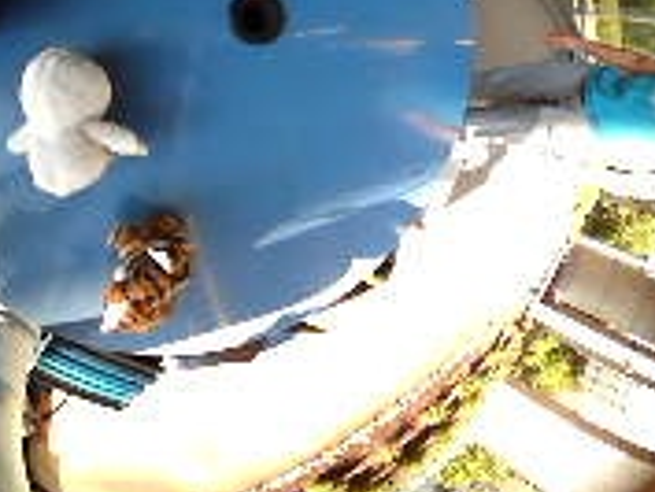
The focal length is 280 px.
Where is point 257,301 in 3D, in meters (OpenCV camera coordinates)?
(-0.117, 0.098, 0.485)

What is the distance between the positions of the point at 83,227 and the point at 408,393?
498.4 centimetres

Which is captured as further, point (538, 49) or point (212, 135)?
point (538, 49)

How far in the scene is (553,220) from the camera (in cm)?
476.2

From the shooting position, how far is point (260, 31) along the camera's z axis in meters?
0.254

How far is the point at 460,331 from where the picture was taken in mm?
4344

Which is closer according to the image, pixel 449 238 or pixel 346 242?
pixel 346 242

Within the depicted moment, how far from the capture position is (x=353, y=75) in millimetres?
362

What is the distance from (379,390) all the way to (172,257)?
3889mm

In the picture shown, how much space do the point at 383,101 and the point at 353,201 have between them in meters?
0.181

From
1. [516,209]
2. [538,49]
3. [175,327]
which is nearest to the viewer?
[175,327]

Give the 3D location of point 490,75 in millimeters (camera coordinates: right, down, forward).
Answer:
(597, -544, 781)

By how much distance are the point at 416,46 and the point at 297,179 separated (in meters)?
0.321

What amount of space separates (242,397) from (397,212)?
2229 millimetres

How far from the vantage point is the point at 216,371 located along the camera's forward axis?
189.5 centimetres

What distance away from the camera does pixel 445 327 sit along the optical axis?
3894mm

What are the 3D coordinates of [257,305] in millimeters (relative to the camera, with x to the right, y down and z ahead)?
(-118, 105, 490)

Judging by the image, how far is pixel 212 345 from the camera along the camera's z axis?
488 millimetres

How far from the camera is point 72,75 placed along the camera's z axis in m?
0.139

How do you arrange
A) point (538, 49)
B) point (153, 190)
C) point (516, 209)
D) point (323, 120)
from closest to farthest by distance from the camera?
point (153, 190), point (323, 120), point (538, 49), point (516, 209)

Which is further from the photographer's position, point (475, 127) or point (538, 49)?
point (538, 49)

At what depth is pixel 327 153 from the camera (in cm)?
40.9

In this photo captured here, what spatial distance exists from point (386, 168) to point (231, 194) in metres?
0.290
